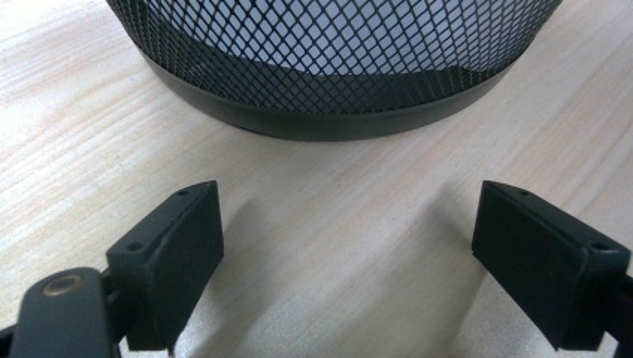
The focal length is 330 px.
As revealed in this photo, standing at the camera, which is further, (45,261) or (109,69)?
(109,69)

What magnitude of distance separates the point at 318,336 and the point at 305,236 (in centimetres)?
3.9

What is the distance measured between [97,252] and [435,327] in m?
0.135

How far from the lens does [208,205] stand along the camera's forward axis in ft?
0.295

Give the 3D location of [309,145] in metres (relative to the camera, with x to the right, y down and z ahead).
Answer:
(-0.003, -0.016, 0.157)

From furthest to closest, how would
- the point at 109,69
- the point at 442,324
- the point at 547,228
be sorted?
the point at 109,69 → the point at 442,324 → the point at 547,228

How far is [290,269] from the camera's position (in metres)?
0.130

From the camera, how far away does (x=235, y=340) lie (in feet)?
0.384

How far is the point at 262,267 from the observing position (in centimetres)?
13.0

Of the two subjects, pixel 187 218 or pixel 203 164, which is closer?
pixel 187 218

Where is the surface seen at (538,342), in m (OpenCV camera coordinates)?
(0.083, 0.061, 0.121)

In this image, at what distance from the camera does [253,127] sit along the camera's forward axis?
0.151m

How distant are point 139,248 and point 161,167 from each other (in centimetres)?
9.2

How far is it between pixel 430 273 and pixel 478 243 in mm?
25

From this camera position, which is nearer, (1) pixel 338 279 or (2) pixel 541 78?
(1) pixel 338 279

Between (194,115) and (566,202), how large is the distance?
0.595 ft

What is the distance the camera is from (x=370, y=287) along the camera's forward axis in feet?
0.418

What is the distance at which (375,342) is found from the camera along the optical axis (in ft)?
0.388

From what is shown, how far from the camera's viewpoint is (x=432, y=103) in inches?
5.57

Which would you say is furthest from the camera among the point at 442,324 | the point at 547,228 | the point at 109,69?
the point at 109,69

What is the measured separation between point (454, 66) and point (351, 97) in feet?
0.143

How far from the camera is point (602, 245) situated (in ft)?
0.219

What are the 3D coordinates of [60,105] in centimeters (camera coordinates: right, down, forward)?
(-13.0, -3.8, 16.3)
